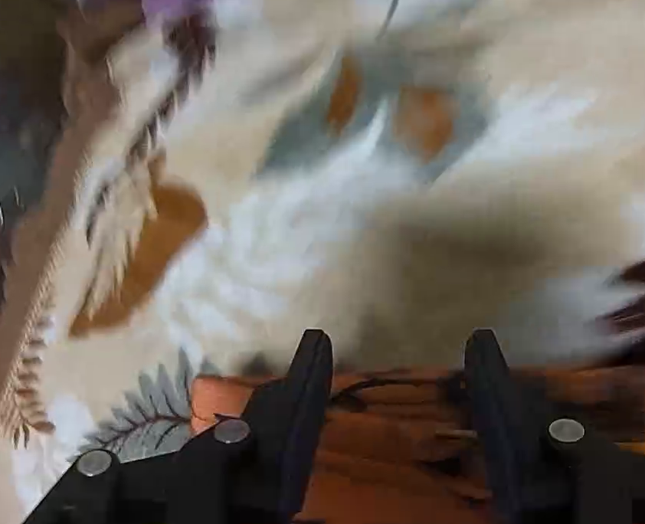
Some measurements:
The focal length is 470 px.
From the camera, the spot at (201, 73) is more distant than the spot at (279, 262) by 0.12 m.
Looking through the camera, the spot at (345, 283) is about 0.18 m away.
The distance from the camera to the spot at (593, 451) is 0.07 m.
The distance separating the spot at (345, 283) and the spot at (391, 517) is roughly 0.09 m.
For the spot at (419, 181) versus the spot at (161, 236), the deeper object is the spot at (161, 236).
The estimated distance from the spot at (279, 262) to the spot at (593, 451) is 0.15 m.
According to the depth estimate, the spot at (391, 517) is 0.12 m from the camera.
